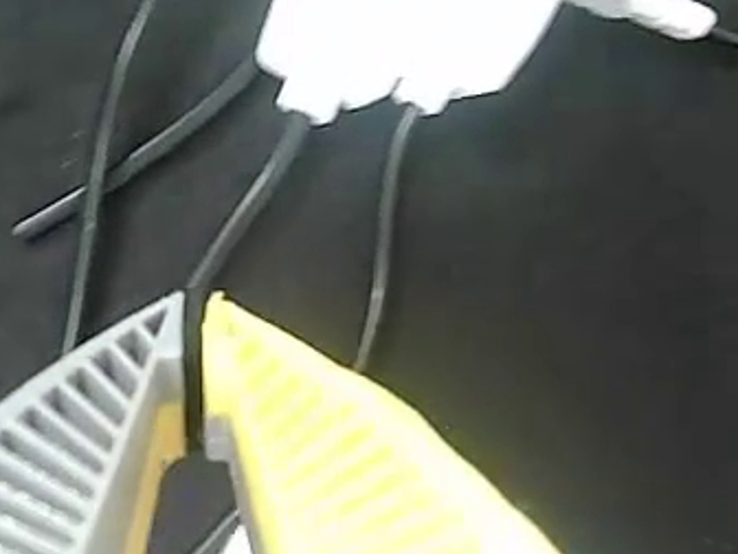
Query: is the camera less than 300 millimetres away from the spot at pixel 611,471
(Y/N)
Result: Y
Query: is the camera less than 600 millimetres away from the spot at pixel 679,95
(Y/N)
Result: Y
Query: is the camera less than 400 millimetres away from the spot at pixel 337,95
(Y/N)
Result: Y
Query: is the camera less than 400 millimetres away from the spot at pixel 668,75
(Y/N)
Result: Y
Query: is the camera less than 40 millimetres away from the spot at pixel 42,541
(Y/N)
Result: N
Query: is the camera less than 90 millimetres away from the spot at pixel 75,341
(Y/N)
Result: N
